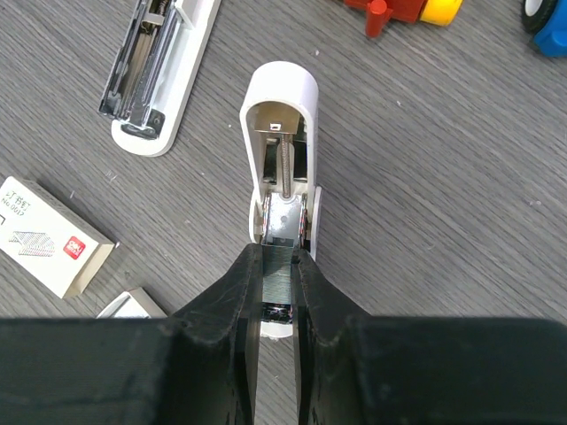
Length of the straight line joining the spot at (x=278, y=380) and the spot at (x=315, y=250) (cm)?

6.2 centimeters

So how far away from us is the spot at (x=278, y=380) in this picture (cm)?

17.1 centimeters

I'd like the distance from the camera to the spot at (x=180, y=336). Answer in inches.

1.6 inches

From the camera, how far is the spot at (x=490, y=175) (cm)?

16.6 centimeters

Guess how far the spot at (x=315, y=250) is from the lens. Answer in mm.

161 millimeters

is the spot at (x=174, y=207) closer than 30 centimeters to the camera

yes

